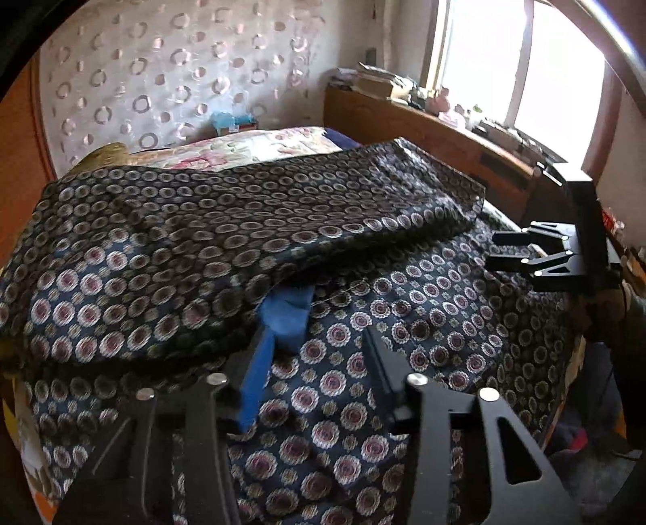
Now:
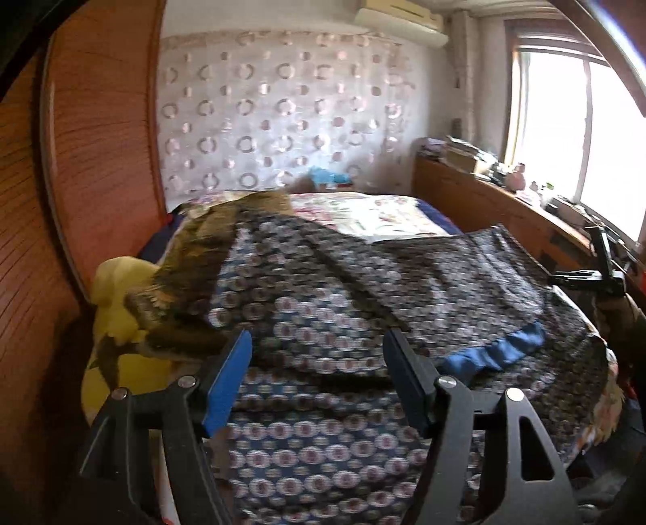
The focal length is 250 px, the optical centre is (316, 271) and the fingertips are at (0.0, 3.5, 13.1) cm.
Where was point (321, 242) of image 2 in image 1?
[126, 189]
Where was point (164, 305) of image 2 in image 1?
out of view
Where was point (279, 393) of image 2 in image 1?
[65, 412]
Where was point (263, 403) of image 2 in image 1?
[55, 426]
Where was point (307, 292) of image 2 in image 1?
[77, 257]
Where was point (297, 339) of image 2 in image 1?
[53, 319]
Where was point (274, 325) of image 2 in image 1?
[32, 307]
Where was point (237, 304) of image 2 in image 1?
[16, 296]
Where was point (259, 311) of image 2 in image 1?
[26, 297]
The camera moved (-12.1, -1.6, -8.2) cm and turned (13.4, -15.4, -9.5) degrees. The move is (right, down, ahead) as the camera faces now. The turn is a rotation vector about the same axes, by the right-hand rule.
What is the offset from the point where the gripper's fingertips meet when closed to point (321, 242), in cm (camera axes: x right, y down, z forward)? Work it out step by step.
Same point in image 1: (126, 189)
Lens distortion: too large to triangulate
Estimated depth ≈ 31.7 cm
Right of the camera = (x - centre x) * depth / focal length = (321 - 316) * 31.7 / 250 = 0.6 cm
Down from the camera = (y - centre y) * depth / focal length = (242 - 271) * 31.7 / 250 = -3.7 cm
Offset = (right, down, depth) - fingertips = (0.6, -3.7, 31.7) - (0.0, 3.5, 13.1) = (0.6, -7.2, 18.6) cm
Between the fingers? no
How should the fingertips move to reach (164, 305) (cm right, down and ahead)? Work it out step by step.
Same point in image 1: out of view, so can't triangulate
Estimated depth ≈ 19.1 cm
Right of the camera ≈ -13.5 cm
Down from the camera ≈ 3.1 cm
Offset = (right, down, depth) - fingertips = (-13.5, 3.1, 19.1) - (0.0, 3.5, 13.1) = (-13.5, -0.4, 6.0) cm
Between the fingers? no
